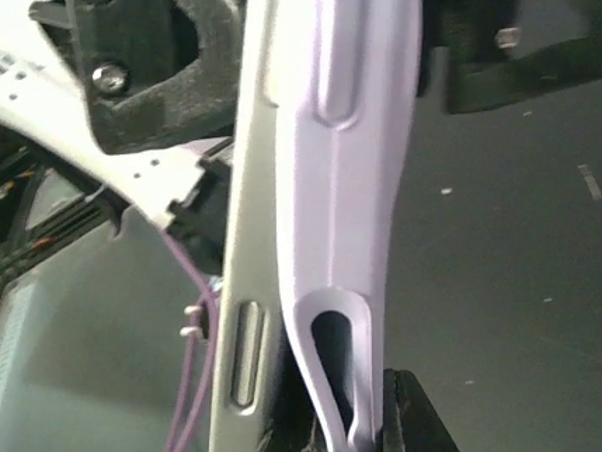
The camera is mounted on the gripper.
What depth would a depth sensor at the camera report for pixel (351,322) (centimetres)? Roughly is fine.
Pixel (351,322) has a depth from the camera of 7 cm.
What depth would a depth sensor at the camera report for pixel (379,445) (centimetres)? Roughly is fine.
Pixel (379,445) has a depth from the camera of 7 cm.
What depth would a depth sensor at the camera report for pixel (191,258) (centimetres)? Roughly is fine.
Pixel (191,258) has a depth from the camera of 49 cm.
